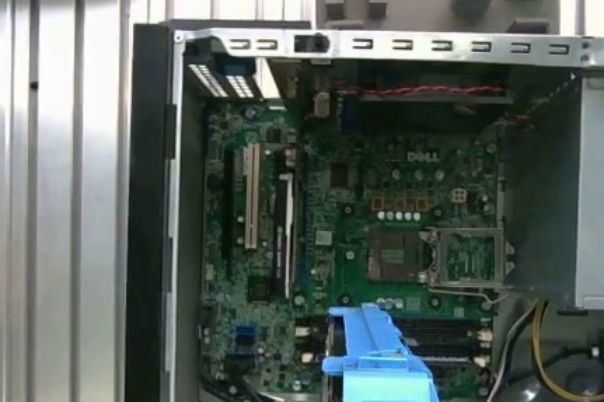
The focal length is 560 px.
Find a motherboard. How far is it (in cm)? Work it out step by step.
Position in the image: (331, 213)
Endpoints: (205, 243), (504, 253)
Size in pixels = √((504 - 205)² + (253 - 243)²) = 299 px
Real size ≈ 24.5 cm
Depth = focal length · real size / size in pixels = 560 · 24.5 / 299 = 45.9 cm
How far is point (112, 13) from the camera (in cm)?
48.6
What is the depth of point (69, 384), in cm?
48.7
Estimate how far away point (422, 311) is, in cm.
46.5
